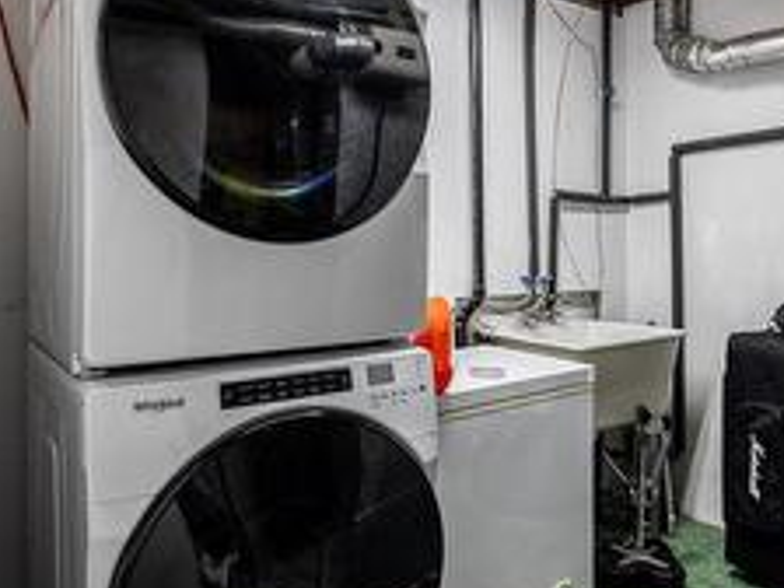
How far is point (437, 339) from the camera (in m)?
1.948
